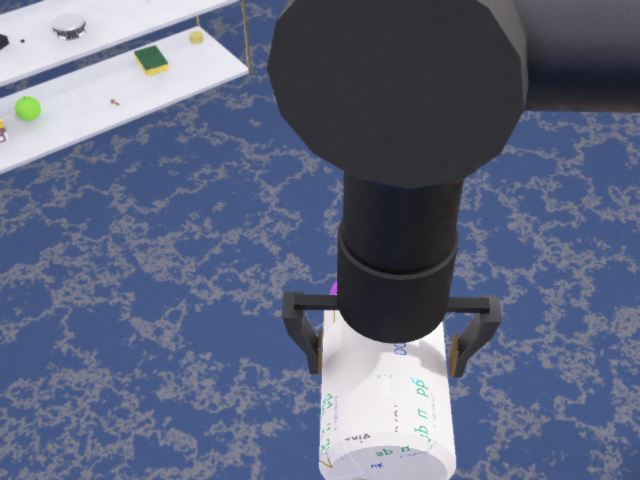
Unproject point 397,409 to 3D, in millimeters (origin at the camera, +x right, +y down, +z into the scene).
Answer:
(48, 105, 492)

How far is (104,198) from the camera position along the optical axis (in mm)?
2015

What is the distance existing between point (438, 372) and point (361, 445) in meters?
0.08

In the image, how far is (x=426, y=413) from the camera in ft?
1.63

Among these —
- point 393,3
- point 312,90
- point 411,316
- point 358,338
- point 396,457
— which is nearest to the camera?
point 393,3

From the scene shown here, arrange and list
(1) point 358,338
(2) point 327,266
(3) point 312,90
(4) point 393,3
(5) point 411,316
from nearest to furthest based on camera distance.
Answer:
(4) point 393,3 → (3) point 312,90 → (5) point 411,316 → (1) point 358,338 → (2) point 327,266

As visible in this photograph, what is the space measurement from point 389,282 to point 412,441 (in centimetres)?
11.3

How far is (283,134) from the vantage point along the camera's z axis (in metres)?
2.19

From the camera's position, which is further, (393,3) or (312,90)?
(312,90)

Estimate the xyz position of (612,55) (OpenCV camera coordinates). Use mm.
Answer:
(110, -70, 299)

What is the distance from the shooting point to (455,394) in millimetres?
1598

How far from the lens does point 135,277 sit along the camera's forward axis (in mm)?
1828

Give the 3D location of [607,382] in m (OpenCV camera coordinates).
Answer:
(0.585, 0.290, 1.613)

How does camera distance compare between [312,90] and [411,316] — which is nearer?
[312,90]

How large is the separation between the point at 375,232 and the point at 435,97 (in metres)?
0.12

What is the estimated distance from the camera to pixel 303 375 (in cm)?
163.5

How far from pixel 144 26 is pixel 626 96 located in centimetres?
195.2

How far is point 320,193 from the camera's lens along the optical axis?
2.02 metres

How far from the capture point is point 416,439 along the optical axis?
1.584 ft

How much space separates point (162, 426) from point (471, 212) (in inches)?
35.68

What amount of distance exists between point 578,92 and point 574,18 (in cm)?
3.2

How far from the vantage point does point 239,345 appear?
5.544 ft

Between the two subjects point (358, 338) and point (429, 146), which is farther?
point (358, 338)
